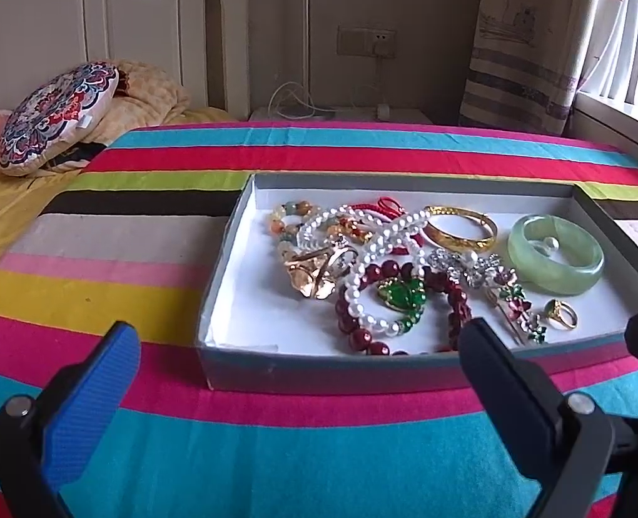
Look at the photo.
What's the depth of the surface at 122,306 in this frame? Use m. No need to be exact.
Answer:
0.21 m
What's the depth of the surface at 203,168 in this frame? Use m. No need to be exact.
Answer:
0.36 m
What's the depth of the surface at 579,367 in this frame? Use m. No need to be exact.
Answer:
0.17 m
What's the depth of the surface at 568,141 in this frame? Use m. No need to be exact.
Answer:
0.50 m
What's the depth of the surface at 146,450 in this frame? Use m. No need to be exact.
Answer:
0.14 m
